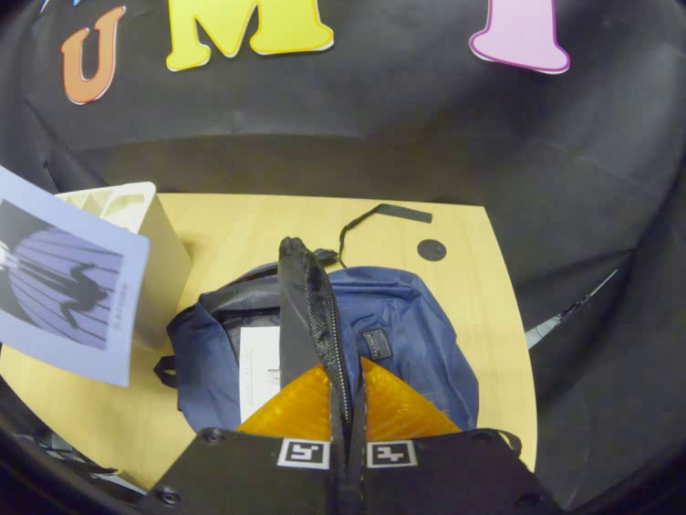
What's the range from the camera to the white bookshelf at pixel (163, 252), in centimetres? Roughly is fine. 43 centimetres.
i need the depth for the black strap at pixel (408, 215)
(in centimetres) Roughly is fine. 60 centimetres.
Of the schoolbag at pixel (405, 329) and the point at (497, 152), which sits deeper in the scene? The point at (497, 152).
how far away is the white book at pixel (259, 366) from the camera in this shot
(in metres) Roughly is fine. 0.35 metres.
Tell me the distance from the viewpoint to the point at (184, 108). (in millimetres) 496 millimetres.
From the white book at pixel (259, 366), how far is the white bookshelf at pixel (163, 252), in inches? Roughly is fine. 10 inches.
